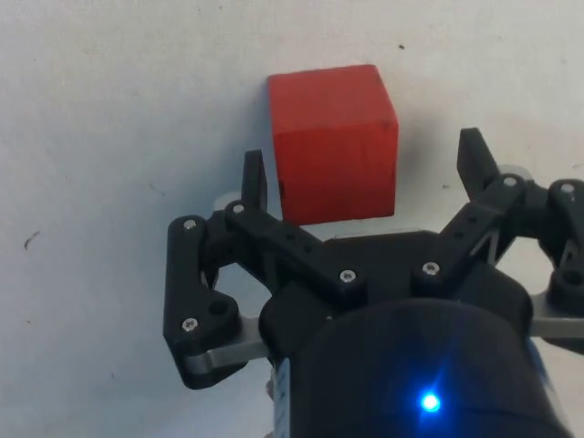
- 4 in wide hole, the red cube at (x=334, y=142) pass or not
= yes
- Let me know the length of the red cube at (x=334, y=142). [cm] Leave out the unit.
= 6.7
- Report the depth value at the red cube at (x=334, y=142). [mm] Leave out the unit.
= 211
